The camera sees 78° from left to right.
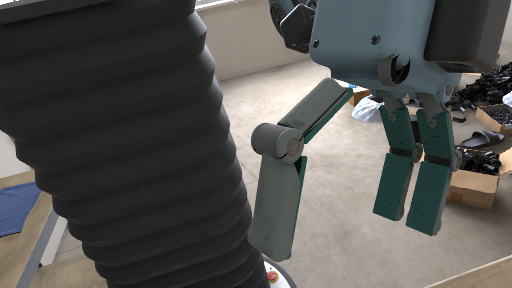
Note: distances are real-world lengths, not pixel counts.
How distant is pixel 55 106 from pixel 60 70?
0.162 feet

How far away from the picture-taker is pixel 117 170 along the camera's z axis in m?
0.448

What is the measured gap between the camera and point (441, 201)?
0.209 meters

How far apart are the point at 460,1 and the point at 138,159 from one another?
415mm

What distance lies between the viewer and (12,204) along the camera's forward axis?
1.057 meters

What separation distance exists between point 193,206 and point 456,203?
4.781ft

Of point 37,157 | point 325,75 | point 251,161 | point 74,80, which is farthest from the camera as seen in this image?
point 325,75

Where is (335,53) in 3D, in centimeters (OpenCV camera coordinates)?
(3.9, -4.4, 15.4)

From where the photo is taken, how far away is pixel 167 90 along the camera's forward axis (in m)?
0.408

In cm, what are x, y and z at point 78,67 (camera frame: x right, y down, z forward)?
(-20.8, -9.0, 36.9)

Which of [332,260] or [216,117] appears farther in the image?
[332,260]

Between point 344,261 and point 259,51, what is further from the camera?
point 259,51

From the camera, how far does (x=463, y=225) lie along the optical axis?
1.391m

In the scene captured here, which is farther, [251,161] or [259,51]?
[259,51]

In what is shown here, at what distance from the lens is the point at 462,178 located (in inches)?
54.47

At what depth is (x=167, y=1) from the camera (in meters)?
0.367

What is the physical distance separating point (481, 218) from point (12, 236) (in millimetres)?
1786

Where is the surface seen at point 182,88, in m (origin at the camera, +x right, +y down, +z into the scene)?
(-0.097, -0.073, 0.415)

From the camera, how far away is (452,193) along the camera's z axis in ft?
4.883

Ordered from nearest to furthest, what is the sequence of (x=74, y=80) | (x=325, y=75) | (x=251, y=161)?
(x=74, y=80) < (x=251, y=161) < (x=325, y=75)

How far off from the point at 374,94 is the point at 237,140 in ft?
7.039

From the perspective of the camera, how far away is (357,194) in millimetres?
1663

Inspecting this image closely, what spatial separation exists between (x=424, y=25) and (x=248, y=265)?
1.930 ft
